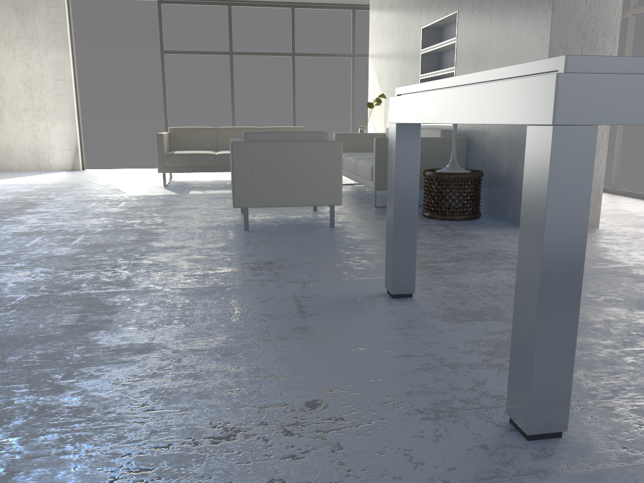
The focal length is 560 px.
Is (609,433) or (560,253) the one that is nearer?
(560,253)

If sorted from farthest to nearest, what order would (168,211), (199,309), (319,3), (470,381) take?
(319,3)
(168,211)
(199,309)
(470,381)

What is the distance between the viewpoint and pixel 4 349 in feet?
5.95

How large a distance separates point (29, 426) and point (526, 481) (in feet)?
3.78

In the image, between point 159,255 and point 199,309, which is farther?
point 159,255

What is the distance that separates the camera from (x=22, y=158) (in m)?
8.22

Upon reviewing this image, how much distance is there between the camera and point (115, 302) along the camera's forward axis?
229cm

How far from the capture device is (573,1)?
3.51 meters

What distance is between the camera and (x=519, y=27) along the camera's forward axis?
12.8ft

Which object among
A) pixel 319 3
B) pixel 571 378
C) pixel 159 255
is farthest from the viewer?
pixel 319 3

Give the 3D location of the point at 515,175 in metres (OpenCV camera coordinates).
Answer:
(1.40, -0.47, 4.02)

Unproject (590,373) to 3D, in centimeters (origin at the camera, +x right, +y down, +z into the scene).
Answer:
(79, 39, 163)

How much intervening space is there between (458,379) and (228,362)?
2.26 ft

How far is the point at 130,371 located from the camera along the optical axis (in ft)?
5.41

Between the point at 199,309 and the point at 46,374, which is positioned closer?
the point at 46,374

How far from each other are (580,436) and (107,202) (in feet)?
15.3

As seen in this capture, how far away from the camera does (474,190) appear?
4.14m

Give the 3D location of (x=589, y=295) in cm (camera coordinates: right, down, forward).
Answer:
(114, 23, 237)

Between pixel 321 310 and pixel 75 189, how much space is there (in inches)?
189

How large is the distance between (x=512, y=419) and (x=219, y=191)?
490 centimetres

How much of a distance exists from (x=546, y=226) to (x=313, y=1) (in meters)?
8.15

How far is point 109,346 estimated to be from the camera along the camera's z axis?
1.84 m

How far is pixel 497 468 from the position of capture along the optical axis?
119cm
